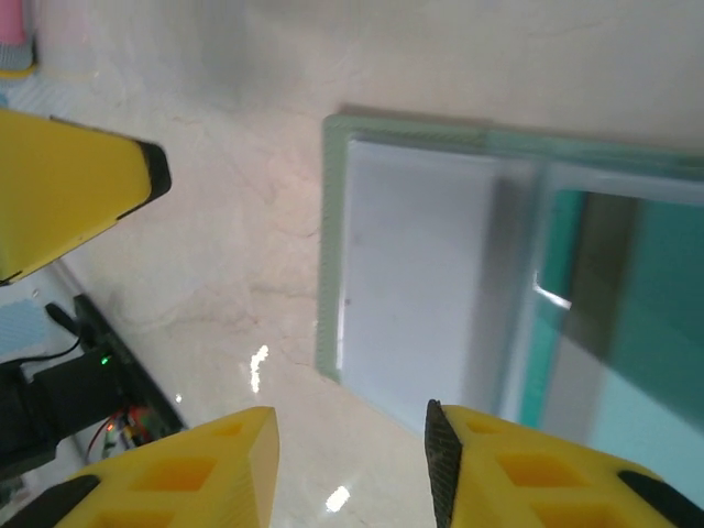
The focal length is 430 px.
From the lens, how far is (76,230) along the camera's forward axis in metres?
0.097

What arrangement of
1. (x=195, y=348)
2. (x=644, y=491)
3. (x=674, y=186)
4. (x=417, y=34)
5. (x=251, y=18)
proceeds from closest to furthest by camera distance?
(x=644, y=491), (x=674, y=186), (x=417, y=34), (x=251, y=18), (x=195, y=348)

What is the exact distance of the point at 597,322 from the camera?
0.100 meters

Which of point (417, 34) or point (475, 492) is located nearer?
point (475, 492)

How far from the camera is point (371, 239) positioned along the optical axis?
5.66 inches

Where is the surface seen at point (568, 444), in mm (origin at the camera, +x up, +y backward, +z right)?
(-29, -70, 36)

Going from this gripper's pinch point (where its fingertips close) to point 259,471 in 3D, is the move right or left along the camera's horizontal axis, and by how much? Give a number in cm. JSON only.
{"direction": "left", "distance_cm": 1.7}

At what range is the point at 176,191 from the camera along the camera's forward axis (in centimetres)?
24.5

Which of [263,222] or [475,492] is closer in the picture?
[475,492]

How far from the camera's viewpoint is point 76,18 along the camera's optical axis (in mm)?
276

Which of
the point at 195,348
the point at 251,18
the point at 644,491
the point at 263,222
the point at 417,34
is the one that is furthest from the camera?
the point at 195,348

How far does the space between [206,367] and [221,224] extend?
111 millimetres

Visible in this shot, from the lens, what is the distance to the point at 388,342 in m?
0.149

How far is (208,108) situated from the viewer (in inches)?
7.97

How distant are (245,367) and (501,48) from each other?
0.665 feet

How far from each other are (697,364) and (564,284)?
30mm

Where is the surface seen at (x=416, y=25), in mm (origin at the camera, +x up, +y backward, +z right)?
(68, -121, 20)

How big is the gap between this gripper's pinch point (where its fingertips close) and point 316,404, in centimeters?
11.9

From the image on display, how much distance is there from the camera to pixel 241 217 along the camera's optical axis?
0.207 m

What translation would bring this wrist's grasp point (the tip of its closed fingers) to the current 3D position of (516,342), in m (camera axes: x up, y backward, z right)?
(0.014, -0.023, 0.044)

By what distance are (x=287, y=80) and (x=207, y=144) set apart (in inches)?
2.67

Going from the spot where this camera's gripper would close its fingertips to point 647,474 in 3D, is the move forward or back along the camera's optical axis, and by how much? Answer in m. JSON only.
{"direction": "back", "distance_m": 0.031}

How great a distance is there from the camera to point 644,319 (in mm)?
93

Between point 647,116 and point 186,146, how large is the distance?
20.2 cm

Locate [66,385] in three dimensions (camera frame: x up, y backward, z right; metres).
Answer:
(-0.100, -0.356, -0.233)

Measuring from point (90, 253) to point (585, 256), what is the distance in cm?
41.3

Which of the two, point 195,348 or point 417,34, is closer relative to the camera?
point 417,34
